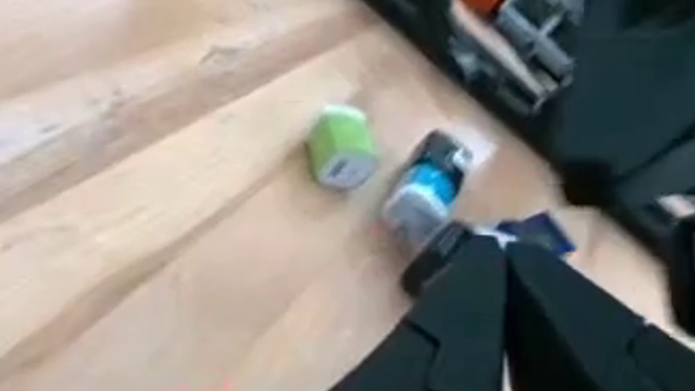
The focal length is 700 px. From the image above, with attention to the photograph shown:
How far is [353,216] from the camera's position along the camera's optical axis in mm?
370

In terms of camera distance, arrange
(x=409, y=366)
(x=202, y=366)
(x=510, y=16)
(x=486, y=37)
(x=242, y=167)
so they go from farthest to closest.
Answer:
(x=510, y=16)
(x=486, y=37)
(x=242, y=167)
(x=202, y=366)
(x=409, y=366)

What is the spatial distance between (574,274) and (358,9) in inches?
19.45

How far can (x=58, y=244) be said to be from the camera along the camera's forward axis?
10.34 inches

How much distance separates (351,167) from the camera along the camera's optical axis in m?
0.369

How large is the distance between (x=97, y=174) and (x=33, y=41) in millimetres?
78

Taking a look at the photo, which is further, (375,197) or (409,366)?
(375,197)

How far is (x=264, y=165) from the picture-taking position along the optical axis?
0.357 m

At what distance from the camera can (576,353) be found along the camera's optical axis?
6.7 cm

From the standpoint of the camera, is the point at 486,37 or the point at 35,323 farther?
the point at 486,37

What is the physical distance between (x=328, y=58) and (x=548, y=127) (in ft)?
0.681

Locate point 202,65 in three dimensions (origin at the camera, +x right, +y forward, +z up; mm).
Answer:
(-78, 385, 72)

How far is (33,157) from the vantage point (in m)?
0.281

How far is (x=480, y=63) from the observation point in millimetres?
569

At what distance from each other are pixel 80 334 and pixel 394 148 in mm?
243

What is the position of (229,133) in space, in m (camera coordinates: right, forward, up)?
(-0.058, 0.359, 0.032)

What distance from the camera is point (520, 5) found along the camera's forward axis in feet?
7.520

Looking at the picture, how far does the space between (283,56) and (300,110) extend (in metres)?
0.048

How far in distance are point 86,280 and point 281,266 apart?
8.5 cm

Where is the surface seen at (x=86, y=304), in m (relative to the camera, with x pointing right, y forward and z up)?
(-0.088, 0.252, -0.037)

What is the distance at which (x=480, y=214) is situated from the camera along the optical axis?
44.6 cm

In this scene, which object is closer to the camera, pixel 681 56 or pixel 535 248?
pixel 535 248

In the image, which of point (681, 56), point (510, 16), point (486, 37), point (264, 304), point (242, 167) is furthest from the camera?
point (510, 16)
